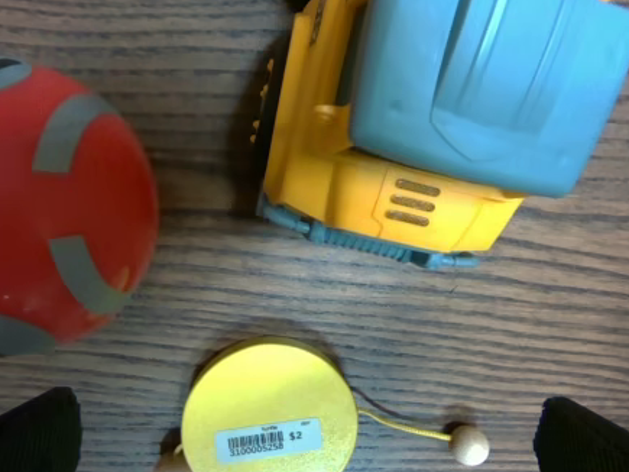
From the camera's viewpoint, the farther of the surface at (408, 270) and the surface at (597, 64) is the surface at (408, 270).
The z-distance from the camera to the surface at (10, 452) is 7.3 centimetres.
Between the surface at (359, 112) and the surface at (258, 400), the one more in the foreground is the surface at (359, 112).
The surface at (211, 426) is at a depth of 13.0 centimetres.
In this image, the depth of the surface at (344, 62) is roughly 7.8 centimetres.
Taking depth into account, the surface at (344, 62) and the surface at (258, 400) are 9.4 centimetres apart.
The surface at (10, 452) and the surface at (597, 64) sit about 10.6 centimetres from each other.
